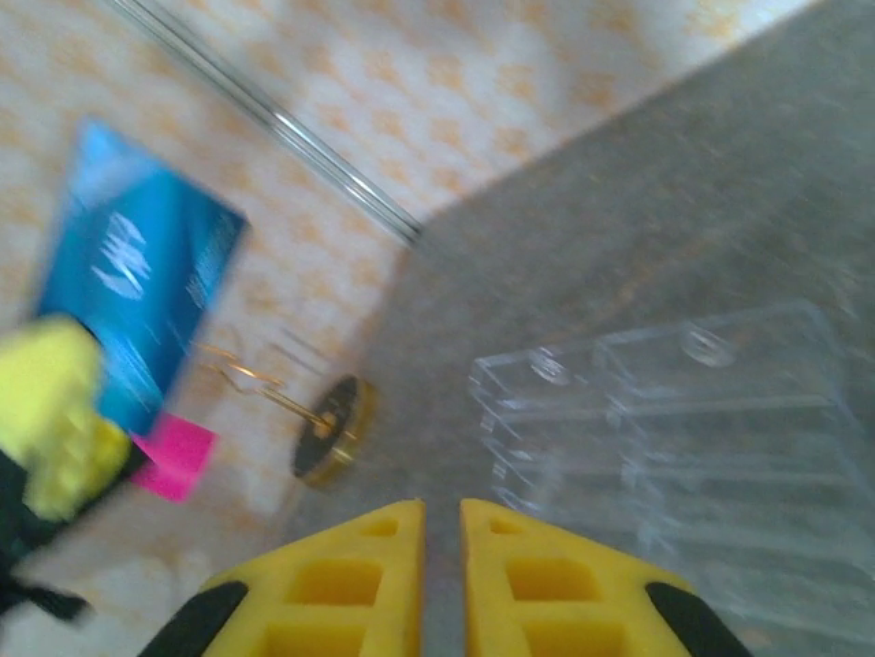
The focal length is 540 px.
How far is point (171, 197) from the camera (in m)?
0.147
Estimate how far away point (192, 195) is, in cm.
14.7
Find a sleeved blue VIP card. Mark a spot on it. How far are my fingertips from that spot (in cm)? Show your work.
Where the fingertips would meet: at (445, 525), depth ≈ 9.3 cm
Sleeved blue VIP card: at (146, 242), depth ≈ 15.1 cm
Forward = object depth - fingertip depth = 15.1 - 9.3 = 5.8 cm
Right of the fingertips ≈ -8.4 cm
Down from the fingertips ≈ -5.8 cm
Straight-line distance = √(forward² + right² + down²) = √(5.8² + (-8.4)² + (-5.8)²) = 11.7 cm
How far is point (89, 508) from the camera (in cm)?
19.2
